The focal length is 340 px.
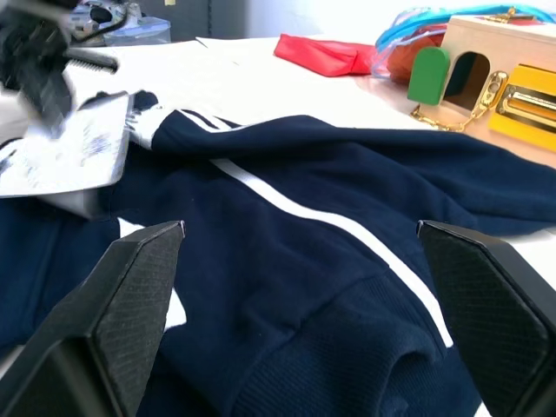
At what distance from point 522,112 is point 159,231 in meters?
0.435

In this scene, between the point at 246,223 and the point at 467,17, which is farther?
the point at 467,17

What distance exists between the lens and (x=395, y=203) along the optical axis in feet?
0.809

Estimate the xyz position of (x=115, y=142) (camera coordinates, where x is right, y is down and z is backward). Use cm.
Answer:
(-10.8, -4.3, -23.3)

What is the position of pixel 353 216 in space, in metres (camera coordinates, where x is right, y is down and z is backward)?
(0.051, 0.007, -0.223)

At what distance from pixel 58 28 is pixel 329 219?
0.237 m

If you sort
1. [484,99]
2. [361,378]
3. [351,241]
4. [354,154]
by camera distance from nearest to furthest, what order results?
[361,378], [351,241], [354,154], [484,99]

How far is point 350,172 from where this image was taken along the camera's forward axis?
263 millimetres

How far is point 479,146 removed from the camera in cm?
29.3

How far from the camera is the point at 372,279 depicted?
0.162 meters

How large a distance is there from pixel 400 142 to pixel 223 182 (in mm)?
148

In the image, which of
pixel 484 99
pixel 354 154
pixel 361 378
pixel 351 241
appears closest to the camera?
pixel 361 378

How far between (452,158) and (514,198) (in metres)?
0.056

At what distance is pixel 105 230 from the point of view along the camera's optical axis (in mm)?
205

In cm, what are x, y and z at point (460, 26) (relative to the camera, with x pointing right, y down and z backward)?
(22.8, -22.1, -41.9)

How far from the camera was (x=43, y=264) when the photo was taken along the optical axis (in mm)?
180

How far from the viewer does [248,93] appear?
51.7 cm

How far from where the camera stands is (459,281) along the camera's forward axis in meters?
0.081

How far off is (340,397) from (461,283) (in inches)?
2.17

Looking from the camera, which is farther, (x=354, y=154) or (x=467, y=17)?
(x=467, y=17)

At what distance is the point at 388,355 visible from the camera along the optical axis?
110 mm

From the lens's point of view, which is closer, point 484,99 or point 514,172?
point 514,172

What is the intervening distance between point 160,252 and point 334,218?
0.150 meters
